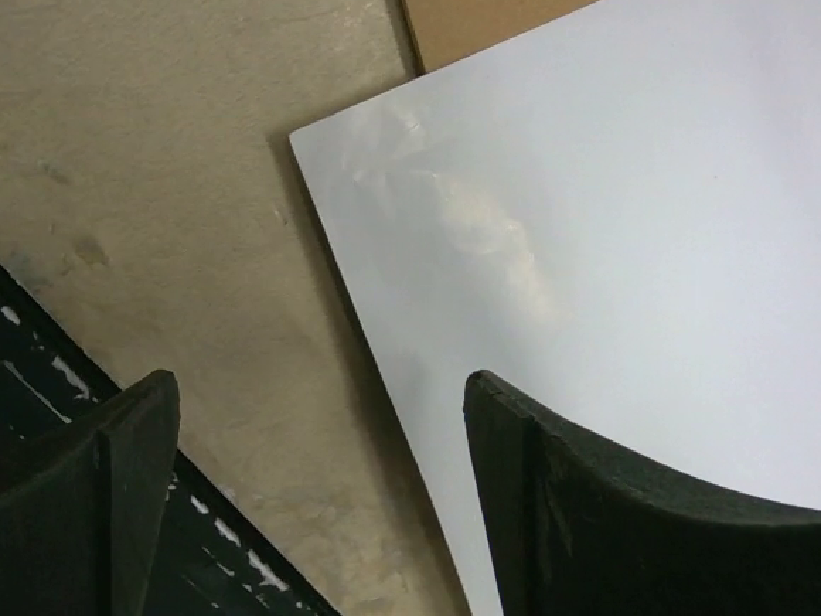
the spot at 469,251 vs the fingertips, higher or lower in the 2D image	higher
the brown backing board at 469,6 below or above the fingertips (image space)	above
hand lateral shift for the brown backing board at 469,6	right by 40 mm
